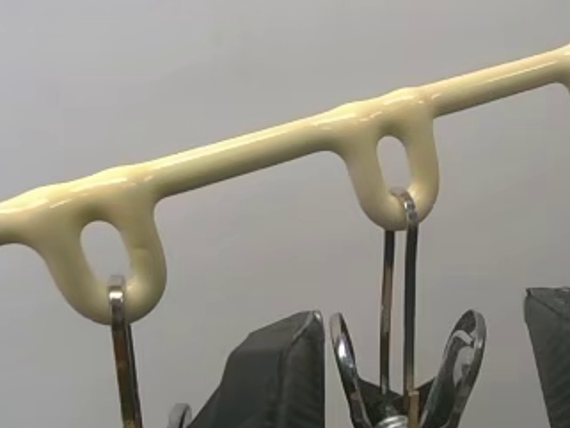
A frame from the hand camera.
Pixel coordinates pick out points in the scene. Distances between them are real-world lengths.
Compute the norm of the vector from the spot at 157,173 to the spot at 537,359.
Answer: approx 2.6in
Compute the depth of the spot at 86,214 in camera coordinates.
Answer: 4.4in from the camera.
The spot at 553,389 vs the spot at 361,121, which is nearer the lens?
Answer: The spot at 553,389 is nearer the lens.
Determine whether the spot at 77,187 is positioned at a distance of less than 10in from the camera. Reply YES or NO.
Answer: YES.
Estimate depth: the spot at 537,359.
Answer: Estimated at 3.9in.
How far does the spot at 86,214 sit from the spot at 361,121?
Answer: Just about 1.8in.
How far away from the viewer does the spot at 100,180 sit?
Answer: That's 4.5in.
